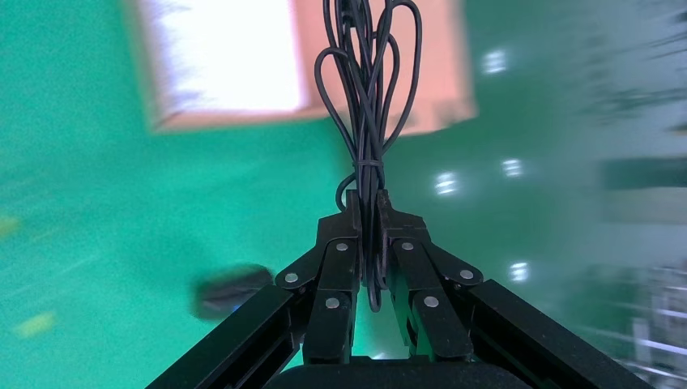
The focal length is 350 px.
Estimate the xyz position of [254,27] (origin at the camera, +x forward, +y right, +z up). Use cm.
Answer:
(37.7, -9.8, 18.4)

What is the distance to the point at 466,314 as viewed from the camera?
0.319 feet

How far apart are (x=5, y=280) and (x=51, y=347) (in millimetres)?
63

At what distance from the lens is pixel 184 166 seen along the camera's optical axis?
1.123 ft

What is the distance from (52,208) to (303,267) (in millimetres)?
284

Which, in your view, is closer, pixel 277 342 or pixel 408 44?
pixel 277 342

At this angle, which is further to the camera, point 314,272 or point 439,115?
point 439,115

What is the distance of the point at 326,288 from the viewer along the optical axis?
0.10m

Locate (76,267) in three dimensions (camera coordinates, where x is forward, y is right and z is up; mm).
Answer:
(291, -224, -58)

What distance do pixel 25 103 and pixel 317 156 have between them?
0.898ft

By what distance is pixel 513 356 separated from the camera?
3.37 inches

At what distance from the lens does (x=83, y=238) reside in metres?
0.29

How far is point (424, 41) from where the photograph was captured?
441 mm

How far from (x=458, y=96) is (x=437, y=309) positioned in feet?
1.47

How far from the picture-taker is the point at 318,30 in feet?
1.25

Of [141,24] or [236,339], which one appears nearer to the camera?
[236,339]

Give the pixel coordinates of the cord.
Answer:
(366, 89)

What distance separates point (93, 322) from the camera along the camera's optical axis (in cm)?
29.7
